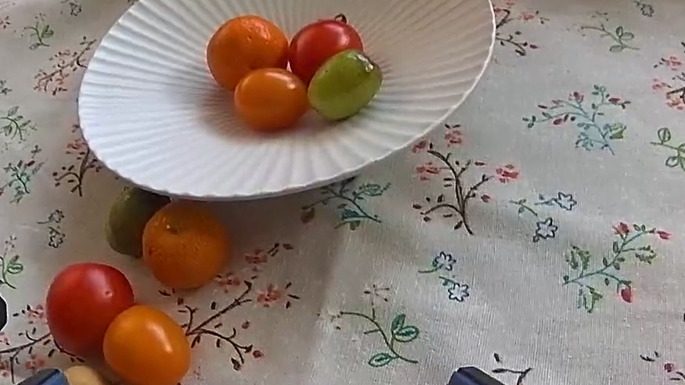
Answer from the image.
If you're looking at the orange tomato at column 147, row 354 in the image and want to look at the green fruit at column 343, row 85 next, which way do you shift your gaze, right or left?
Right

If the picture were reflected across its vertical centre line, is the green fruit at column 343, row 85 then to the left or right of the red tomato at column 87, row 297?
Left

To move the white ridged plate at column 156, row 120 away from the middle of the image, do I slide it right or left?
Left

